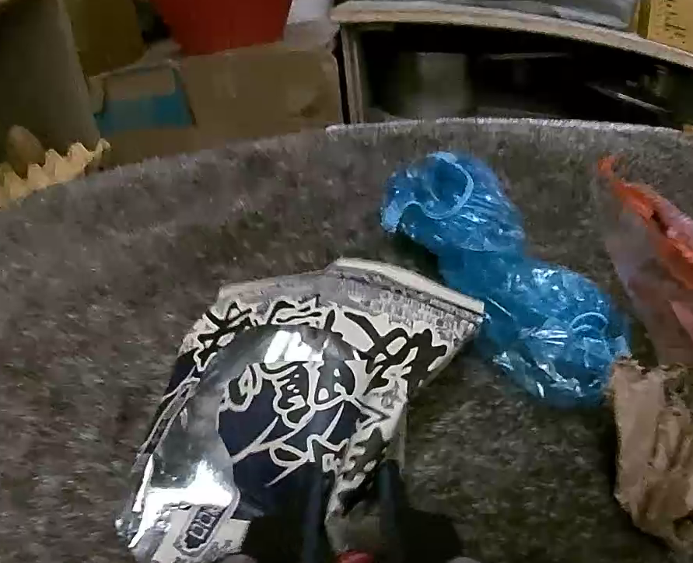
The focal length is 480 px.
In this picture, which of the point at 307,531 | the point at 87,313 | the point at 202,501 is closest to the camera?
the point at 307,531

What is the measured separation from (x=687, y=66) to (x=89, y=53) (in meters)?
0.872

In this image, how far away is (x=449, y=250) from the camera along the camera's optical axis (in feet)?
0.592

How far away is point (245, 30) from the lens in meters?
0.599

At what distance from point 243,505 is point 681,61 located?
0.783m

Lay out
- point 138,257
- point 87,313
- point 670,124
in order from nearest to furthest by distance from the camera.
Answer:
point 87,313 → point 138,257 → point 670,124

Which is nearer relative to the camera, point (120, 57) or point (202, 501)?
point (202, 501)

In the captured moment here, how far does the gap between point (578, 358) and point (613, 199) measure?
0.169 ft

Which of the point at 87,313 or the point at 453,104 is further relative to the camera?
the point at 453,104

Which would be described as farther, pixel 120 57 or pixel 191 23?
pixel 120 57

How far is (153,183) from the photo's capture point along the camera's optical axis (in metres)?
0.278

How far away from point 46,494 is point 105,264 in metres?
0.125

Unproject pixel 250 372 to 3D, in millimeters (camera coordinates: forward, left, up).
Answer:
(129, 26, -24)

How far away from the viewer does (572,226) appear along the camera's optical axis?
0.228 meters

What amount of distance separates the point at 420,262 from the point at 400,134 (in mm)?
125

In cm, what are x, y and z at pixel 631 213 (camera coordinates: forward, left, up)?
(12.2, -8.3, 2.3)

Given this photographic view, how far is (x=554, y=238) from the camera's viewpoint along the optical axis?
0.220 m

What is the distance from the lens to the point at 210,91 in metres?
0.572

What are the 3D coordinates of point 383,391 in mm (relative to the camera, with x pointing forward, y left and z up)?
(123, -10, -28)

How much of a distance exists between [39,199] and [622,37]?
724 mm

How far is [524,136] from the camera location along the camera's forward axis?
30.4cm

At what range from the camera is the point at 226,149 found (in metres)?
0.296

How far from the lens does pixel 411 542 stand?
0.079 meters
